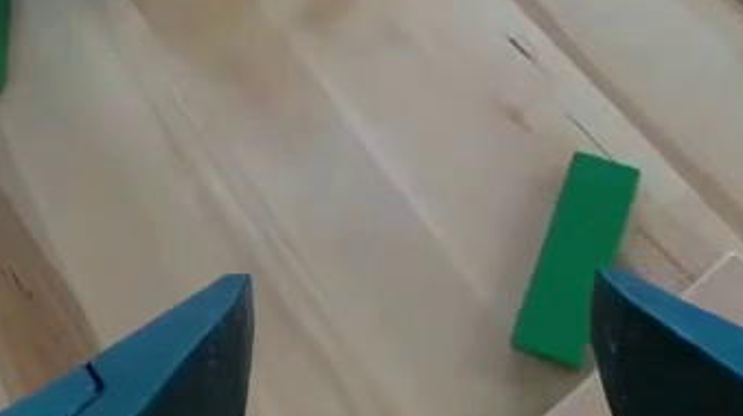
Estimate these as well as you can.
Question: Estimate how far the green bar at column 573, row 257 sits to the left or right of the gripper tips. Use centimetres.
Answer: 6.3 centimetres to the right.

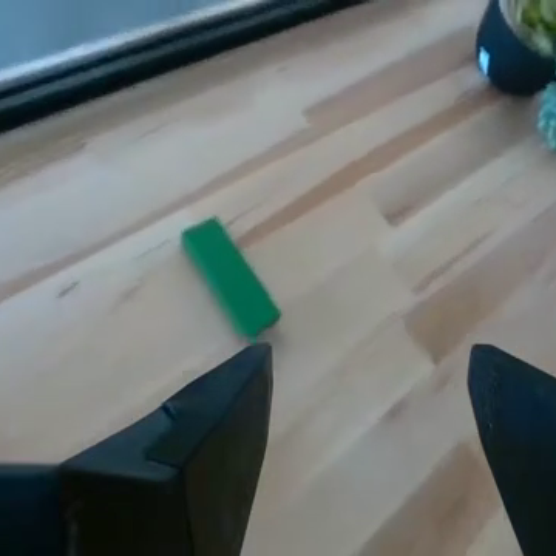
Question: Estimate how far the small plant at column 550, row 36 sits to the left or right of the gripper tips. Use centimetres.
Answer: 16.3 centimetres to the right.

